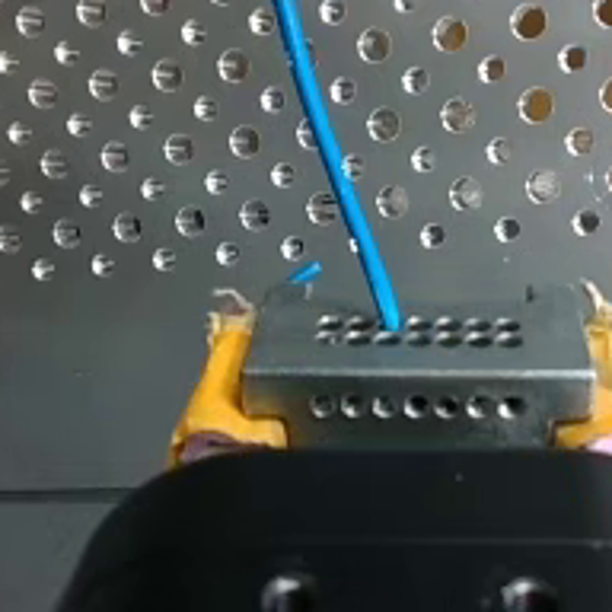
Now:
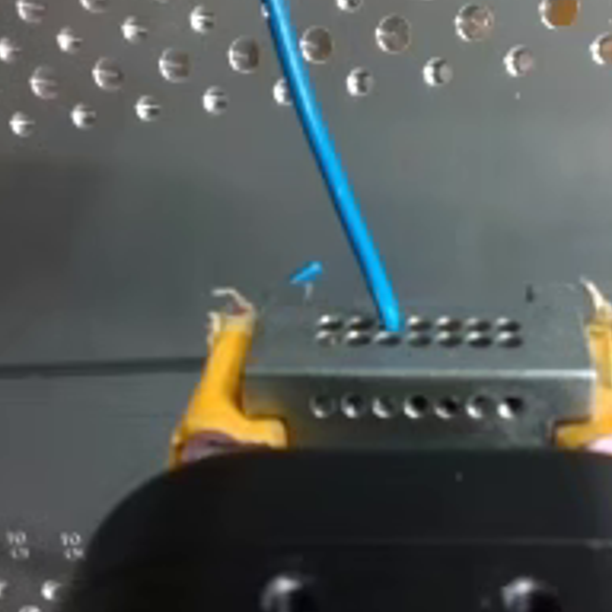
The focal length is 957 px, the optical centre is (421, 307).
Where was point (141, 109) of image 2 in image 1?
[158, 261]
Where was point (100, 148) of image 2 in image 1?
[115, 294]
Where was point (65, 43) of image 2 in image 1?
[87, 197]
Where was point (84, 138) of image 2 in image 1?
[101, 285]
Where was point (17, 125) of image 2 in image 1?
[38, 271]
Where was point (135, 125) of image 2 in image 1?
[151, 274]
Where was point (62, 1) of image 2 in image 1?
[84, 158]
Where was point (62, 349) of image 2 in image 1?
[75, 477]
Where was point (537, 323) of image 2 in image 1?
on the gripper
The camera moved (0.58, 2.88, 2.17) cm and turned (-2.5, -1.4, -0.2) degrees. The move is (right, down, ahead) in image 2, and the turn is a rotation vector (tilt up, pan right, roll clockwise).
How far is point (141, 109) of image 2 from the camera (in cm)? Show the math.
Same point in image 1: (158, 261)
Lens distortion: small
Corrected for the turn = (158, 261) rotated by (2.5, 1.4, 0.2) degrees = (182, 219)
Shift in y = 219 - 109 = 110 px
Pixels from centre = 219 - 307 = -88 px
Depth = (focal length * move down - pixels from centre * move ahead) / shift = (957 * 2.88 - (-88) * 2.17) / 110 = (2756.16 - (-190.96)) / 110 = 2947.12 / 110 = 26.8 cm
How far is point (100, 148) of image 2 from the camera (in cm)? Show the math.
Same point in image 1: (115, 294)
Lens distortion: small
Corrected for the turn = (115, 294) rotated by (2.5, 1.4, 0.2) degrees = (140, 251)
Shift in y = 251 - 148 = 103 px
Pixels from centre = 251 - 307 = -56 px
Depth = (focal length * move down - pixels from centre * move ahead) / shift = (957 * 2.88 - (-56) * 2.17) / 103 = (2756.16 - (-121.52)) / 103 = 2877.68 / 103 = 27.9 cm
